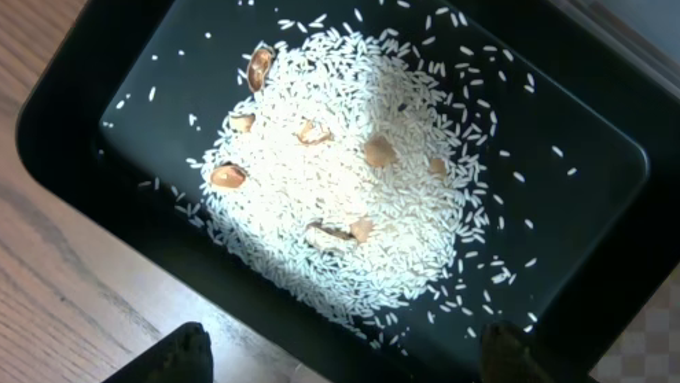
Depth order question: does the spot at (673, 114) come after the spot at (10, 282) going away from the camera?
No.
Can you tell how far the spot at (610, 227) is from the camera?
It's roughly 231 millimeters from the lens.
Check which of the spot at (264, 367) and the spot at (308, 347) is farther from the camera.
The spot at (264, 367).
Along the viewing direction, how far away is the spot at (157, 62)?
The camera is 226 millimeters from the spot at (157, 62).
Estimate the distance between the camera and the spot at (386, 143).
226 millimeters or so.
Between the spot at (157, 62) and the spot at (10, 282), how far is it?
The distance is about 147 millimeters.
